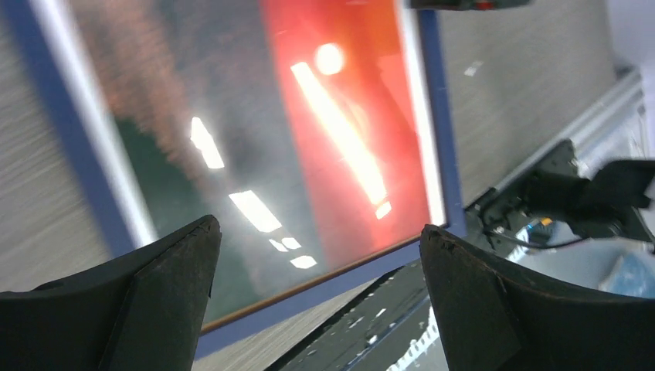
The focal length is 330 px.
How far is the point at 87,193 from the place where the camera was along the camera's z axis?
0.825ft

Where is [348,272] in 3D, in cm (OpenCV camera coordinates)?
(2.3, 9.4, 36.3)

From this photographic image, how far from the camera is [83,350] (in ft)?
0.213

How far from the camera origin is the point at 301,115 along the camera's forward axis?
0.311m

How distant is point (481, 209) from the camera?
1.432 feet

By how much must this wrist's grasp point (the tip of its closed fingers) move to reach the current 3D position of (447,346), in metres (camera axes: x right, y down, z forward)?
(0.044, 0.036, -0.036)

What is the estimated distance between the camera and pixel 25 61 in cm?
22.4

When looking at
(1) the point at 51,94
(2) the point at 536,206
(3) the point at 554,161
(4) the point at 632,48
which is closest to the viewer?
(1) the point at 51,94

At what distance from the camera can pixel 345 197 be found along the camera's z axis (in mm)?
347

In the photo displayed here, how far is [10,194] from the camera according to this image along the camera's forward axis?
23.2 centimetres

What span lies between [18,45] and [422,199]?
377mm

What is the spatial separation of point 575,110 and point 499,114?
16.8 centimetres

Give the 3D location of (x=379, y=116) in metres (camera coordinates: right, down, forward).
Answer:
(0.054, -0.073, 0.347)

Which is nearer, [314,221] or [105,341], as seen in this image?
[105,341]

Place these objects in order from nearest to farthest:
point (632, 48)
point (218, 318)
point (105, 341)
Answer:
point (105, 341) < point (218, 318) < point (632, 48)

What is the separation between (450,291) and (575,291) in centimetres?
4.2

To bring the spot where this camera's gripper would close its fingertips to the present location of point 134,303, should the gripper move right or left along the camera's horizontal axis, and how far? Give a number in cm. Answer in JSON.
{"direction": "left", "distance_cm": 4.4}

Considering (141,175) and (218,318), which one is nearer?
(141,175)

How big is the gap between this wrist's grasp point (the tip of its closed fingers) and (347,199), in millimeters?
200

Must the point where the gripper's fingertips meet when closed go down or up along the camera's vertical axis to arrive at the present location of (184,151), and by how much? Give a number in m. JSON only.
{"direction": "up", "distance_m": 0.047}

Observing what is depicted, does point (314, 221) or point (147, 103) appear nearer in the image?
point (147, 103)

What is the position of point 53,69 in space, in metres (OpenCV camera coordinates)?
(-0.190, -0.081, 0.229)

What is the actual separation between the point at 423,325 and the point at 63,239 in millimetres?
392

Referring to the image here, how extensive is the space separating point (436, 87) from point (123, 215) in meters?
0.328

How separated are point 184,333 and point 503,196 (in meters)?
0.438

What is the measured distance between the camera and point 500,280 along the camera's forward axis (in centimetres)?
8.1

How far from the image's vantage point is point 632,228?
344 millimetres
